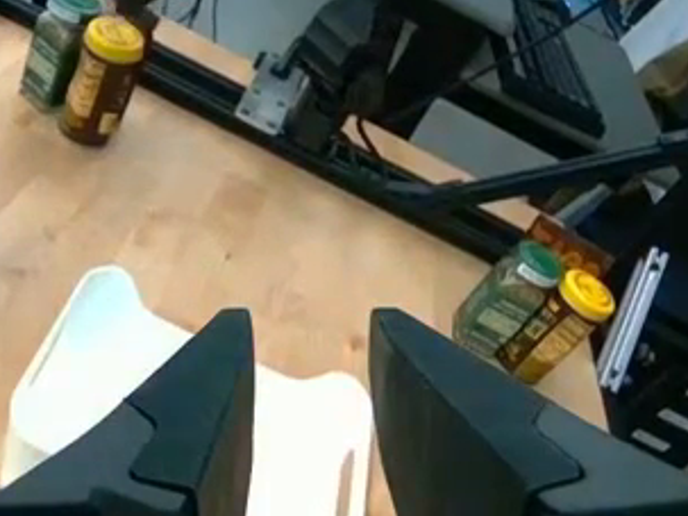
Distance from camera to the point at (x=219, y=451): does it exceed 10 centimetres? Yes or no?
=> No
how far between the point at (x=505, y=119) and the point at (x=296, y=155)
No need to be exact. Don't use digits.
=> Forty-two centimetres
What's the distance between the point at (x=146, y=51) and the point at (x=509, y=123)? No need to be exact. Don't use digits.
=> Sixty-one centimetres
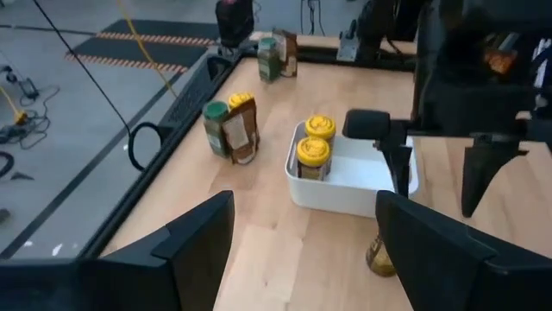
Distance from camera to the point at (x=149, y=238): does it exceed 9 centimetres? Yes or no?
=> No
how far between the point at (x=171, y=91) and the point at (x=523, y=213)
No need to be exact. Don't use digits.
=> Two hundred twenty-six centimetres
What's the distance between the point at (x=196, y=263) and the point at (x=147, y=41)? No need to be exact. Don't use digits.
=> Three hundred thirty-seven centimetres
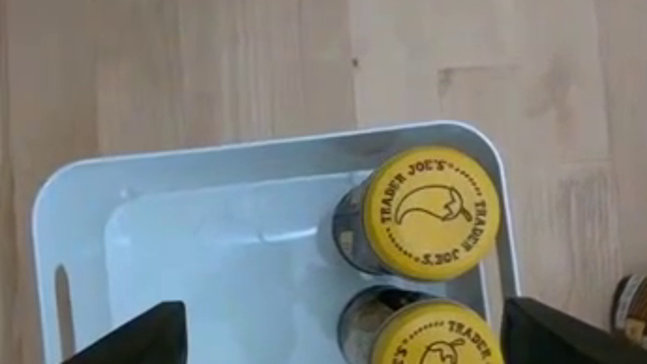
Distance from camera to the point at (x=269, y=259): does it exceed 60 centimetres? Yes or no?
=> No
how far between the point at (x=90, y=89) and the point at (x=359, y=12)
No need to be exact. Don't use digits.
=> Fifteen centimetres
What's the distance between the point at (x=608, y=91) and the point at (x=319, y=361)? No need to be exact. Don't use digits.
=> Twenty-two centimetres
